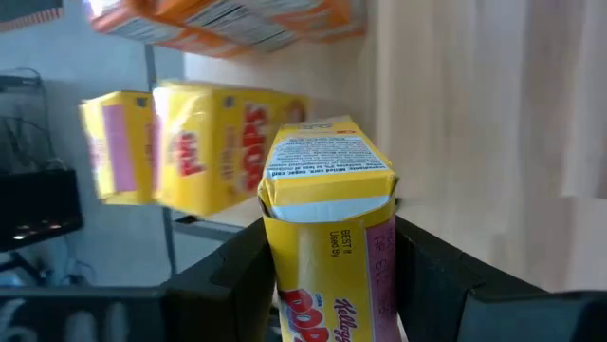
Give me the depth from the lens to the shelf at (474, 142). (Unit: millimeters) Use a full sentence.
The shelf at (474, 142) lies at roughly 340 millimeters from the camera.

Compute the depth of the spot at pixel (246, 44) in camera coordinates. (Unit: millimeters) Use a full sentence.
The depth of the spot at pixel (246, 44) is 239 millimeters.

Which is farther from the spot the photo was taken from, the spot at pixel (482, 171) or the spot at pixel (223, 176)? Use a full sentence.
Of the two, the spot at pixel (482, 171) and the spot at pixel (223, 176), the farther is the spot at pixel (482, 171).

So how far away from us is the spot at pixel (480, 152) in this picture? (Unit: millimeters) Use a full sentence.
The spot at pixel (480, 152) appears at a camera distance of 339 millimeters.

